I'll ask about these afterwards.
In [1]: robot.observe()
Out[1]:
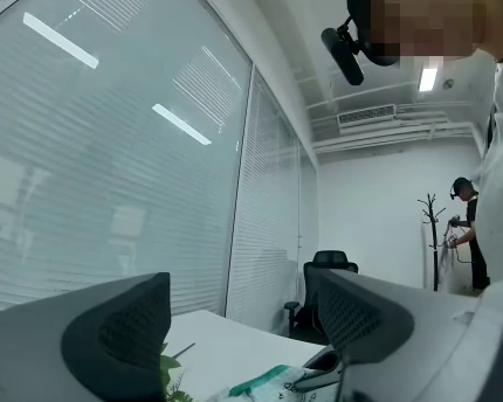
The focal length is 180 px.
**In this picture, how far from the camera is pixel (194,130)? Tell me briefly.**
Its depth is about 0.66 m.

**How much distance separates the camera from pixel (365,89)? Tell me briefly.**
The depth is 2.16 m.

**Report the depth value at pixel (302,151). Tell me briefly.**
Somewhere near 2.15 m.

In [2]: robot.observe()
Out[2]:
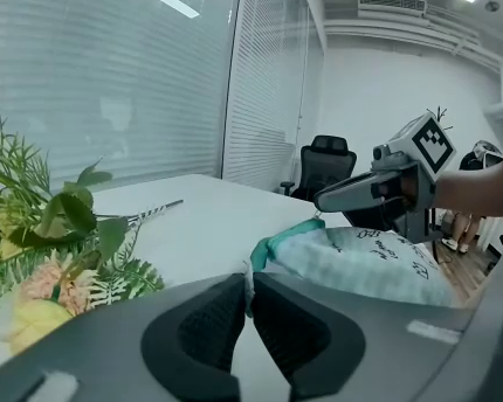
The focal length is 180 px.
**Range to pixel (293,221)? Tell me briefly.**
It's 0.31 m away.

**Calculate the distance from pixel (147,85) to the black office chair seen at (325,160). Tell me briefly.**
Estimated: 1.50 m.

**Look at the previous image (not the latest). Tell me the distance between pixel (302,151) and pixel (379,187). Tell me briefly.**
Estimated: 1.54 m.

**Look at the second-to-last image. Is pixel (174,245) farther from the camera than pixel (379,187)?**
No

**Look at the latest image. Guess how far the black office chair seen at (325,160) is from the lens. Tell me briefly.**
Maybe 1.52 m.

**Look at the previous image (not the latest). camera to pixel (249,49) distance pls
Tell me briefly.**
Its depth is about 1.09 m.

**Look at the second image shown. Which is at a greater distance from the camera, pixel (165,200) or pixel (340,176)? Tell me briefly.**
Pixel (340,176), it's more distant.

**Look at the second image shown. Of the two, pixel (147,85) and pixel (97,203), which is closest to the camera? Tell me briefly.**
Going with pixel (97,203).

